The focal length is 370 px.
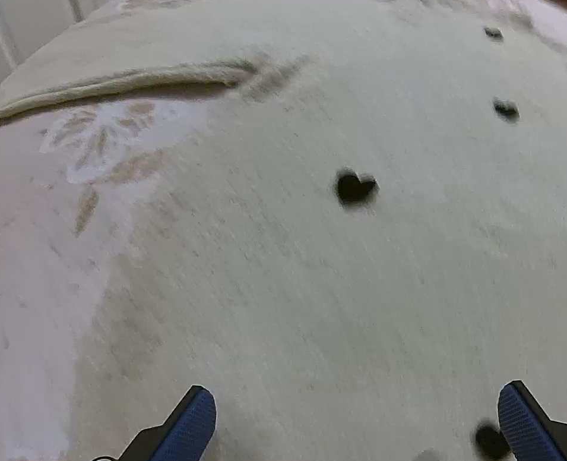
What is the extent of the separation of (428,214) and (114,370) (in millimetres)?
180

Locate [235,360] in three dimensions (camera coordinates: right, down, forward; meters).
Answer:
(-0.023, 0.056, 0.154)

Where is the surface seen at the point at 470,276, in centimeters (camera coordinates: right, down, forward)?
(9.3, 2.1, 16.5)

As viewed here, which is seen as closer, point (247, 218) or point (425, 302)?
point (425, 302)

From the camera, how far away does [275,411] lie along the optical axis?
5.53 inches

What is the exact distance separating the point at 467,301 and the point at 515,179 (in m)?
0.101

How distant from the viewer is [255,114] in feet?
0.776

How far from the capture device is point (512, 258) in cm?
16.9

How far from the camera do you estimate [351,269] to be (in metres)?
0.173

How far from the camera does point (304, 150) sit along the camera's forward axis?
217mm

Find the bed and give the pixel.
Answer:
(0,270)

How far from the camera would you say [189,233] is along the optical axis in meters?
0.190

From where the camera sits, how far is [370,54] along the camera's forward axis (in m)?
0.275

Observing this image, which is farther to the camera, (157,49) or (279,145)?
(157,49)

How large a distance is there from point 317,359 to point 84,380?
117 millimetres

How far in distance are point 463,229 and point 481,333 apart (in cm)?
6.1

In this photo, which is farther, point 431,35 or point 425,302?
point 431,35

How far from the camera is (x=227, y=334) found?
160mm
